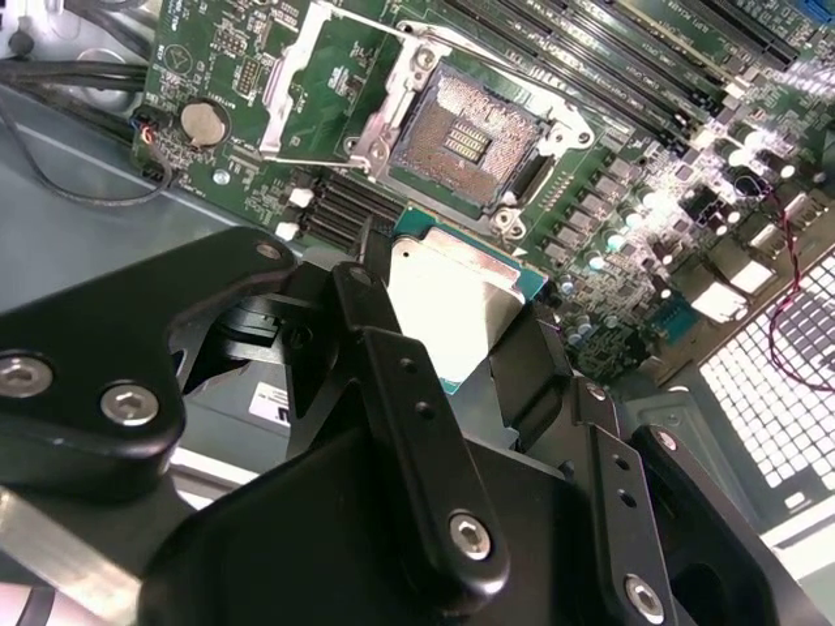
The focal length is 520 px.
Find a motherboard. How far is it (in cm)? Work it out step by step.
Location: (621, 149)
Edges: (189, 191), (826, 191)
Size in the image = 826 − 189 = 637 px
Physical size ≈ 31.2 cm
Distance = focal length × physical size ÷ size in the image = 520 × 31.2 ÷ 637 = 25.5 cm
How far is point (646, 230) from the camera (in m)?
0.269
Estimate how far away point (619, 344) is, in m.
0.312
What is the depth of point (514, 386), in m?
0.141
